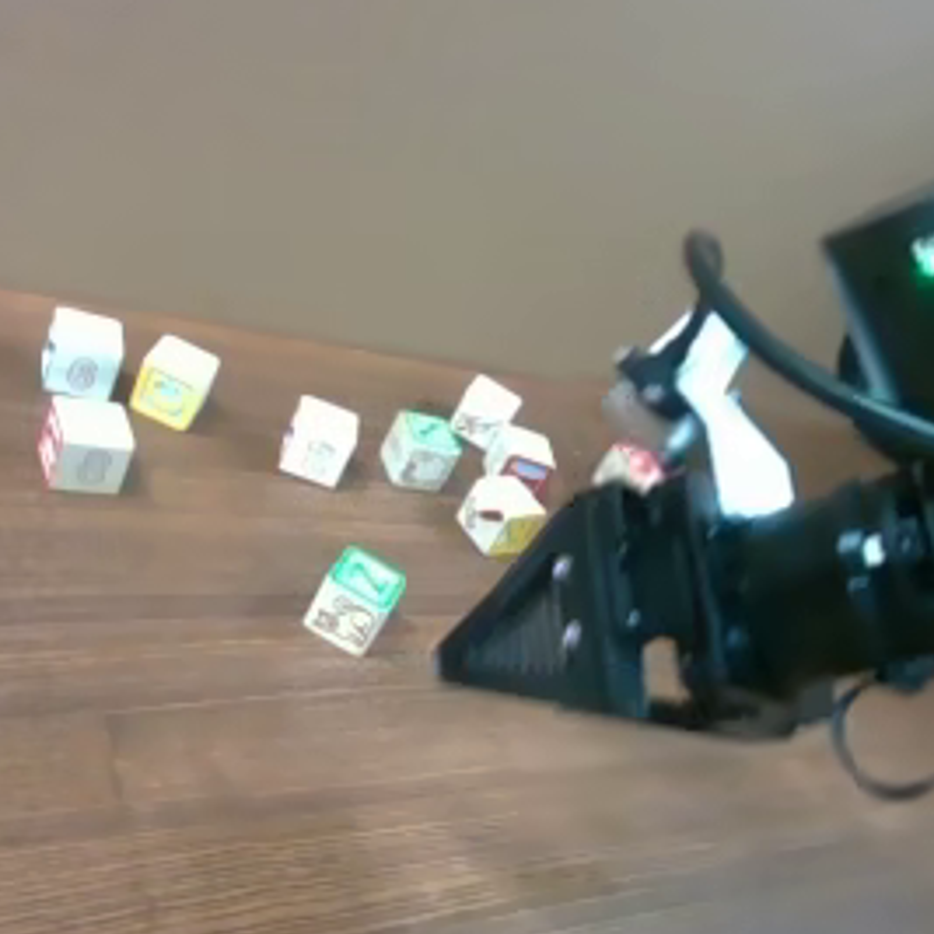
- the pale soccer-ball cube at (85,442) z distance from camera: 47 centimeters
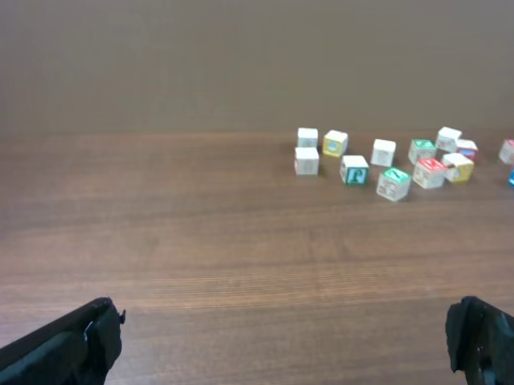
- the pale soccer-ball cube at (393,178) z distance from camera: 44 centimeters
